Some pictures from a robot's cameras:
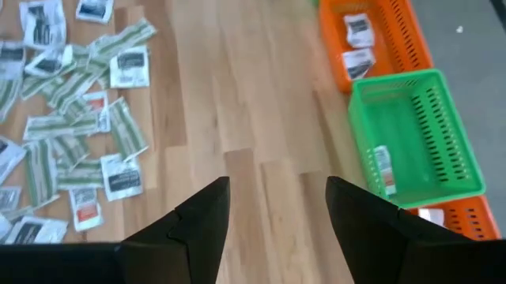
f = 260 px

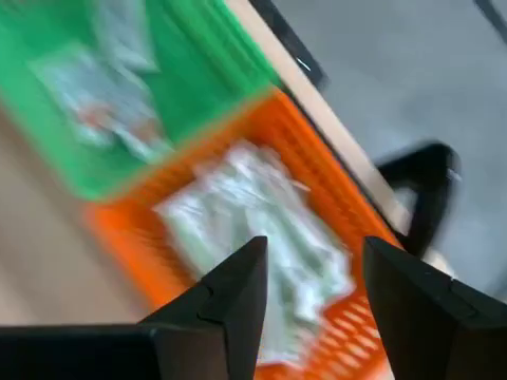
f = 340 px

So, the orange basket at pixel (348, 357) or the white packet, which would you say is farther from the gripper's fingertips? white packet
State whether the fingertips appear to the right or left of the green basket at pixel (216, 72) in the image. right
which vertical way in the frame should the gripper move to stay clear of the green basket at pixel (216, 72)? down
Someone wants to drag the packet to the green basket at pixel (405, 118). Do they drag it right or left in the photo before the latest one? right
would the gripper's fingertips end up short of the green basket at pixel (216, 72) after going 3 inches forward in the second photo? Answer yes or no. Yes.
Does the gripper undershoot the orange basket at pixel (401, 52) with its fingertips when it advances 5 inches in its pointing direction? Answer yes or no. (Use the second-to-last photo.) Yes.
